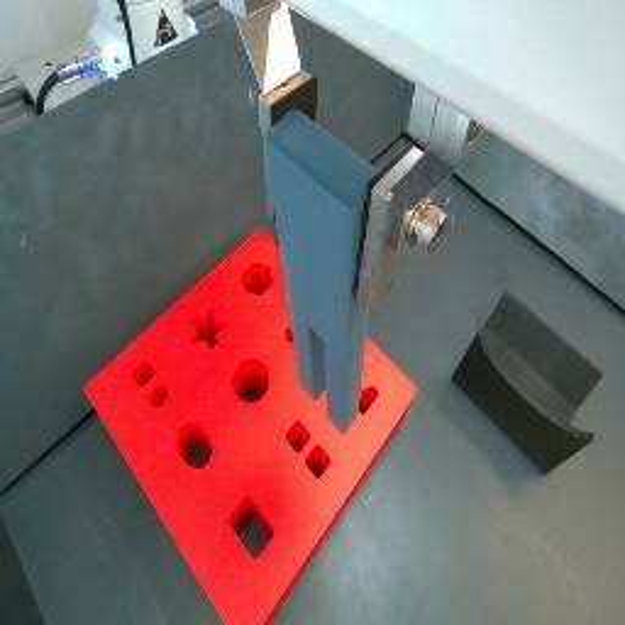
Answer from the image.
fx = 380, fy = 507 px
The camera sees the red board seen at <233, 428> at a depth of 0.349 m.
The picture puts the surface at <125, 62> at a depth of 0.524 m.
The direct distance between the surface at <59, 72> and the red board seen at <233, 428> works out to 0.506 m.
Comparing how far the surface at <274, 416> and the surface at <577, 194> are from the camera, the farther is the surface at <577, 194>.
Comparing how far the surface at <59, 72> and the surface at <384, 355> are from the camera, the nearer is the surface at <384, 355>.
The picture puts the surface at <345, 115> at a depth of 0.539 m.
From where the picture was taken, the surface at <223, 550> is about 0.304 m away.
